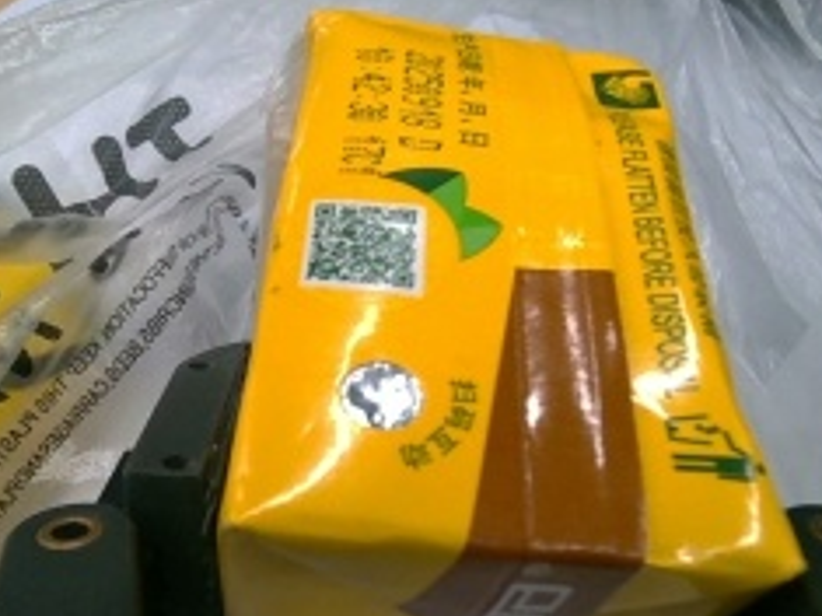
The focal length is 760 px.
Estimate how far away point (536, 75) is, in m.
0.090
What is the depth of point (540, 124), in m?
0.085
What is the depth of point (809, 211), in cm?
23.0
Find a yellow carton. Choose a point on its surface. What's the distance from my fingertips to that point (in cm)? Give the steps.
Where the fingertips would meet: at (396, 409), depth: about 11.2 cm
Yellow carton: at (501, 512), depth: about 6.2 cm
Forward = object depth - fingertip depth = 6.2 - 11.2 = -5.0 cm
Right of the fingertips: about 0.4 cm
Down from the fingertips: about 0.8 cm
Total distance = sqrt(forward^2 + right^2 + down^2) = sqrt((-5.0)^2 + 0.4^2 + 0.8^2) = 5.1 cm
